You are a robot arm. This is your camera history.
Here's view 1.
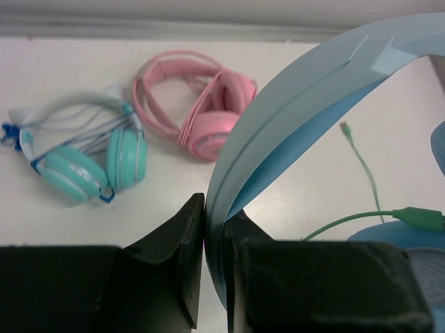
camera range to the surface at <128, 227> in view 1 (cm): 42.1
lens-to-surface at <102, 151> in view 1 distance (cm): 42.8
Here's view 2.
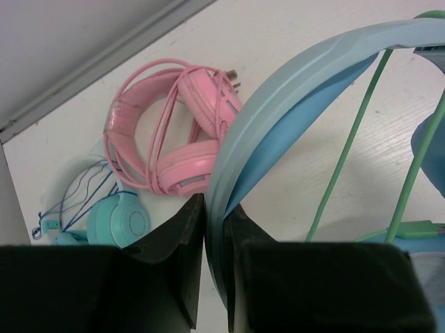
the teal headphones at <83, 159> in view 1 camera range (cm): 35.5
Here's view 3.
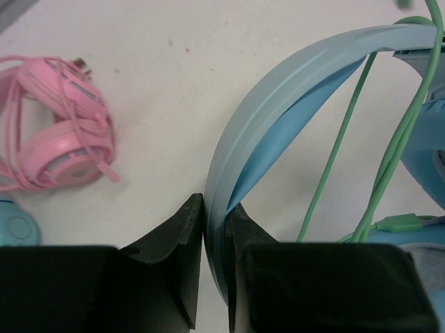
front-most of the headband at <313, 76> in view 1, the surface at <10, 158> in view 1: headband at <313, 76> in view 1
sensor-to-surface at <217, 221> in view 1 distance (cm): 11.3
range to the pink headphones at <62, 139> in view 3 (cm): 29.6
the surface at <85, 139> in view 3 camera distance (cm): 30.4
